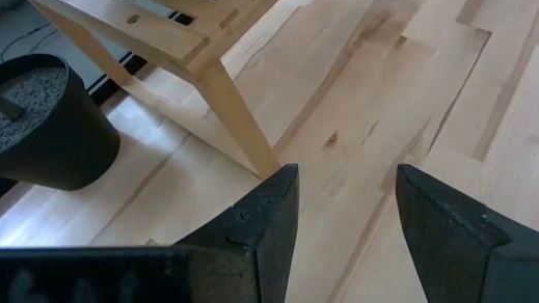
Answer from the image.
Is the black pot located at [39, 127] inside 20 cm of the manipulator's finger tips? (Y/N)
=> N
